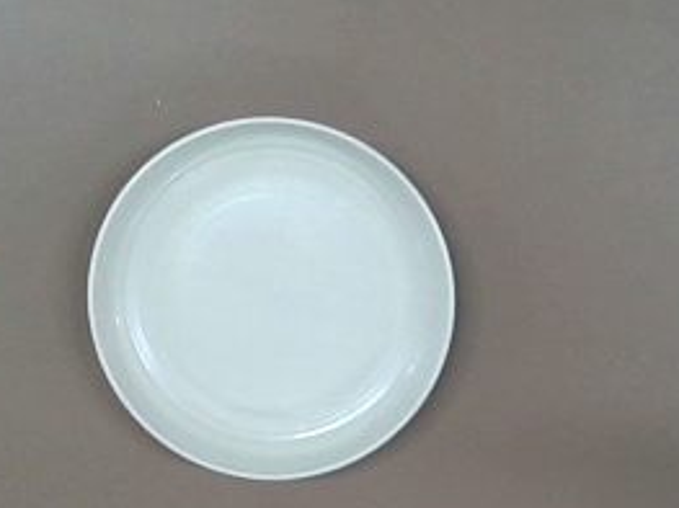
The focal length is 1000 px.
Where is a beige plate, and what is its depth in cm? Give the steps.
Position in the image: (269, 297)
Edges: (88, 315), (455, 282)
Span in pixels = sqrt((455 - 88)^2 + (315 - 282)^2) = 368 px
True span: about 20.1 cm
Depth = focal length * true span / span in pixels = 1000 * 20.1 / 368 = 54.6 cm
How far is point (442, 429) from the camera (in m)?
0.584
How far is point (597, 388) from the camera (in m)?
0.579
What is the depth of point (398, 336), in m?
0.563
